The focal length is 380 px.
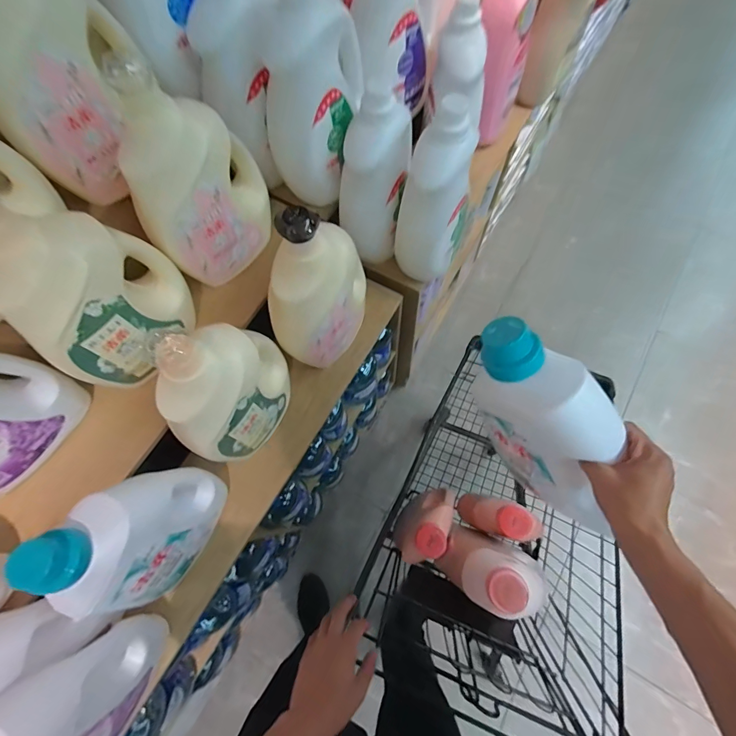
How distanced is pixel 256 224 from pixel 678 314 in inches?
68.53

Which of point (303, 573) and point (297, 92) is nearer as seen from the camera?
point (297, 92)

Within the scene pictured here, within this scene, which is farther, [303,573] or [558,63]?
[303,573]

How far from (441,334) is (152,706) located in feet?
4.446

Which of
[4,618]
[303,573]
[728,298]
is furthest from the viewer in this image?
[728,298]

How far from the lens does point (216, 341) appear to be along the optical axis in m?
0.566

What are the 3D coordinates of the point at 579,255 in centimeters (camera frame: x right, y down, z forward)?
(103.8, -55.3, 188.7)

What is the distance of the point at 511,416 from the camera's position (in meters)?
0.461

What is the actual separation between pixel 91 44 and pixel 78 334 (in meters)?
0.392

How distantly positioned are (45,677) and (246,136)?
34.70 inches

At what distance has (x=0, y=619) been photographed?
501mm

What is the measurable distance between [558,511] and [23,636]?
1007 millimetres

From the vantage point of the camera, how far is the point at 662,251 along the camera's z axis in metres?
1.818

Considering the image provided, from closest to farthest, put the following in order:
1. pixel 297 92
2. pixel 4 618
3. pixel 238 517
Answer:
pixel 4 618
pixel 297 92
pixel 238 517

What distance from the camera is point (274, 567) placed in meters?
1.118

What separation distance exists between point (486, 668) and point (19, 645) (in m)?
1.138

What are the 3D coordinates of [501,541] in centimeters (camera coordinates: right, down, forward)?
(33.8, 43.9, 97.4)

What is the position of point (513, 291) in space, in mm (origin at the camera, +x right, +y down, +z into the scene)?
(634, -335, 1675)

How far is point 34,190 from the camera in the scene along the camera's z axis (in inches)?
21.44

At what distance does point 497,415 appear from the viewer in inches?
19.19

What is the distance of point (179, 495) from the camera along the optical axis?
0.589m

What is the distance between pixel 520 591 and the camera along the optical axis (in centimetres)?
64.0
